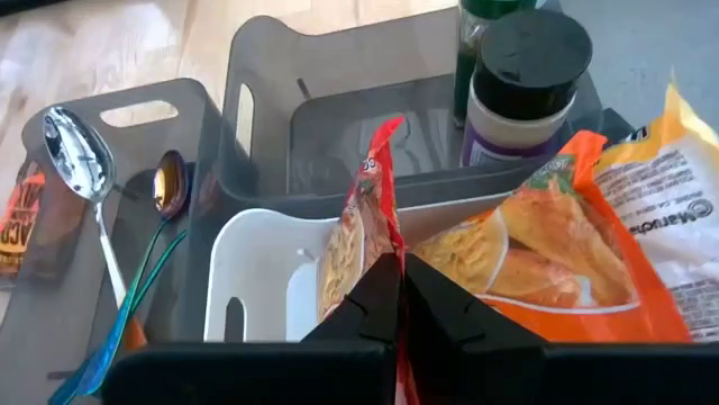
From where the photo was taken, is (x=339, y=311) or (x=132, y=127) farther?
(x=132, y=127)

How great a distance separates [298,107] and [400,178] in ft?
0.512

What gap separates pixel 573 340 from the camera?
120 millimetres

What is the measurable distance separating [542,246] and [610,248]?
0.022 metres

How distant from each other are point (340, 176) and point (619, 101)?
213 millimetres

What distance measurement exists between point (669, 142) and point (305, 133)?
237 mm

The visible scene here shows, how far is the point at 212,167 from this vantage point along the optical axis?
204 mm

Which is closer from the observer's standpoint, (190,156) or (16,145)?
(190,156)

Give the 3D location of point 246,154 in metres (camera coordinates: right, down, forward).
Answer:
(-0.073, -0.032, 0.232)

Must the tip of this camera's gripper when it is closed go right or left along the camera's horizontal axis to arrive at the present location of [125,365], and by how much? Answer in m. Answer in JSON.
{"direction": "left", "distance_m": 0.034}

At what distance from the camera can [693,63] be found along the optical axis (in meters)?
0.266

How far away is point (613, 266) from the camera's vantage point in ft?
0.376

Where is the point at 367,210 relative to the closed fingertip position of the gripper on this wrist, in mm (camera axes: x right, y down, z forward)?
(-8, -16, 15)

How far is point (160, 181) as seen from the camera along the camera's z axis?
281 mm

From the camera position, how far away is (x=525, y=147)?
6.88 inches

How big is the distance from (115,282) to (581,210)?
0.906ft

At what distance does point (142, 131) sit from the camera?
0.850ft

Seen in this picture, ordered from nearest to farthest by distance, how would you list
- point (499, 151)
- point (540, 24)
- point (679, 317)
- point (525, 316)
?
point (679, 317) → point (525, 316) → point (540, 24) → point (499, 151)

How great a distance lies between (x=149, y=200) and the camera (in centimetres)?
29.9

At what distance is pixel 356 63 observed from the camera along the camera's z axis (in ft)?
0.914

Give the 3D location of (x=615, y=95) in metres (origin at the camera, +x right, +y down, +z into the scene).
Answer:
(0.190, -0.082, 0.268)

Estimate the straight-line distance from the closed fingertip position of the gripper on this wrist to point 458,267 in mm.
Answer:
59

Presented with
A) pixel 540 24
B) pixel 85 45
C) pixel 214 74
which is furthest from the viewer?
pixel 85 45

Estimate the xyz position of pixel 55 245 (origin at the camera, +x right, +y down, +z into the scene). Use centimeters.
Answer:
(-24.6, 3.3, 28.9)

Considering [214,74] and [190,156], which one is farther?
[214,74]

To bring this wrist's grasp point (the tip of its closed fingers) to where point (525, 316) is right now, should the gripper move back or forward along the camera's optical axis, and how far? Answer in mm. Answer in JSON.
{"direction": "forward", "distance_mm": 22}

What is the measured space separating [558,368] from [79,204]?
372 millimetres
